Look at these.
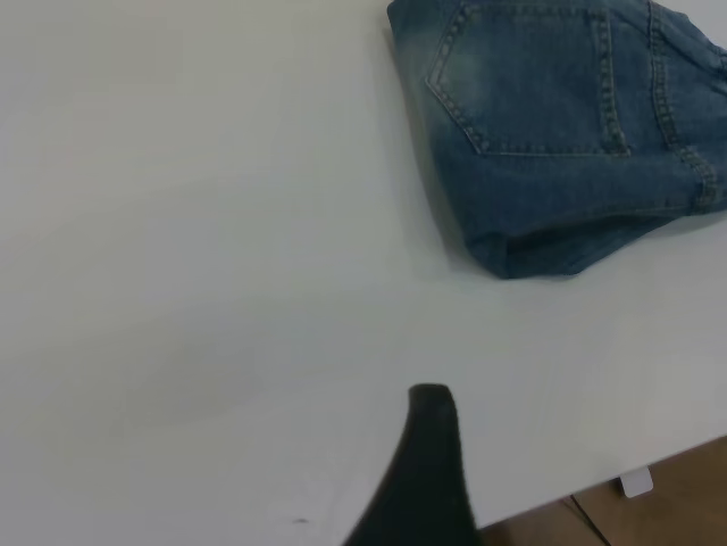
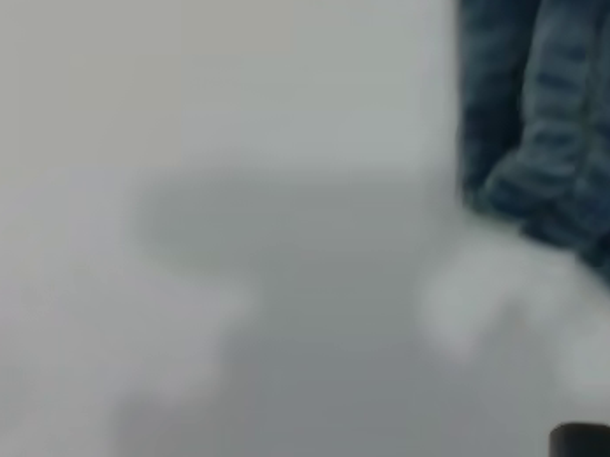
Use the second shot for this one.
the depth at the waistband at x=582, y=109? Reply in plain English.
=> I'd estimate 30.5cm.
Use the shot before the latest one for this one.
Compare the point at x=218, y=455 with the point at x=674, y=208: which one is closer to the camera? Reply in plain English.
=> the point at x=218, y=455
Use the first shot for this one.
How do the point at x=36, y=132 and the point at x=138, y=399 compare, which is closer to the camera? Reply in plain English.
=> It's the point at x=138, y=399.
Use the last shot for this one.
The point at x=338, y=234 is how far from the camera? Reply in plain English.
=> It's 34.7cm away.
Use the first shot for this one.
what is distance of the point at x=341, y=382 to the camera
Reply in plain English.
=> I'd say 44.5cm.
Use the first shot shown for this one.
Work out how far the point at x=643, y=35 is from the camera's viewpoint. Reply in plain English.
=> The camera is 53.2cm from the point at x=643, y=35.
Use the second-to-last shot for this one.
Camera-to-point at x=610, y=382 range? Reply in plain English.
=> I'd say 47.5cm.
